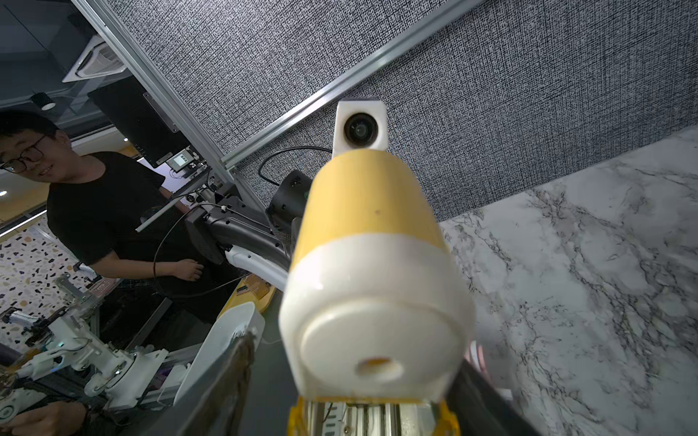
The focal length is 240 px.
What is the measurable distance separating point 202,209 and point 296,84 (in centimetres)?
34.4

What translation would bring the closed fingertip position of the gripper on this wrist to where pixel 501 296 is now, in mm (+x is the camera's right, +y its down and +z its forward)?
(276, 85, 324)

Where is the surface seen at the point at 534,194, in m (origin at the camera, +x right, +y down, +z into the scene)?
(0.424, -0.036, 0.532)

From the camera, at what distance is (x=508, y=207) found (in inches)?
21.41

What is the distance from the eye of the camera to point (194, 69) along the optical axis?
565 millimetres

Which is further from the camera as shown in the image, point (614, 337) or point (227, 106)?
point (227, 106)

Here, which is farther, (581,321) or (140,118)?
(140,118)

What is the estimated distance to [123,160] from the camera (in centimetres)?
91.7

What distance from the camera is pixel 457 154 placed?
1.967 ft

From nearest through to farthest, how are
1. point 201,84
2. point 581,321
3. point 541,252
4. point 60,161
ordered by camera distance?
1. point 581,321
2. point 541,252
3. point 201,84
4. point 60,161

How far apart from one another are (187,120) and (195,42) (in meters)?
0.17

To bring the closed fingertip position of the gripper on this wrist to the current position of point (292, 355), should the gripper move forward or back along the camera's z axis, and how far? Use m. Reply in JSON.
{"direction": "back", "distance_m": 0.040}

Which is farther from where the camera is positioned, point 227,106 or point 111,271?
point 111,271

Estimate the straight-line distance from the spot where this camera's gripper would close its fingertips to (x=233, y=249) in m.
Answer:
0.34

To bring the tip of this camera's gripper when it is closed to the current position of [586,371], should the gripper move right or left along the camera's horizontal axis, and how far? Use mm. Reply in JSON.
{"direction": "right", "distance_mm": 305}

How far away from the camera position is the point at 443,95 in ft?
1.77

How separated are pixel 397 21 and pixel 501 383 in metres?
0.60

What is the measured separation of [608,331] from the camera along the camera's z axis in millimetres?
318

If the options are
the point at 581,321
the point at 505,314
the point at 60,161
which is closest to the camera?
the point at 581,321

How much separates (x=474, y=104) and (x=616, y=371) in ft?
1.54

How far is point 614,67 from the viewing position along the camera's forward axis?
1.566 feet

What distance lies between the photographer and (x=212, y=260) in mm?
401

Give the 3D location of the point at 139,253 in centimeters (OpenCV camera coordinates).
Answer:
(-74.4, 14.5, 90.6)

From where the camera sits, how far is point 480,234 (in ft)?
1.75

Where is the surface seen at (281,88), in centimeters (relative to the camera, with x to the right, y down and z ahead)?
(-13.6, -26.7, 56.4)

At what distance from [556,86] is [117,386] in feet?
4.39

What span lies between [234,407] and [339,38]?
0.58 meters
